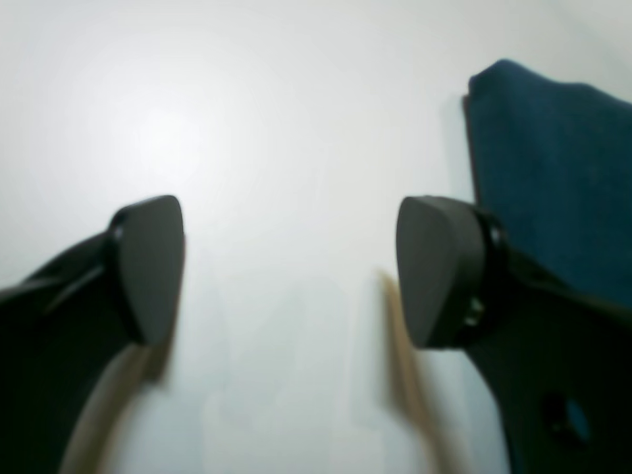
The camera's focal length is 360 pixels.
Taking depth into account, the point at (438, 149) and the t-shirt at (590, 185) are 7.0 centimetres apart.
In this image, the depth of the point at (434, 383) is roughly 13.4 centimetres.
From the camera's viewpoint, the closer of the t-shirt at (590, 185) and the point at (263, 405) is the point at (263, 405).
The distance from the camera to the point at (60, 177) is 11.9 centimetres.
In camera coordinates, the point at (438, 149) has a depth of 16.8 centimetres.
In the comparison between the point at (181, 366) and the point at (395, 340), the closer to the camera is the point at (181, 366).
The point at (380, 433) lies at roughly 12.4 centimetres from the camera.
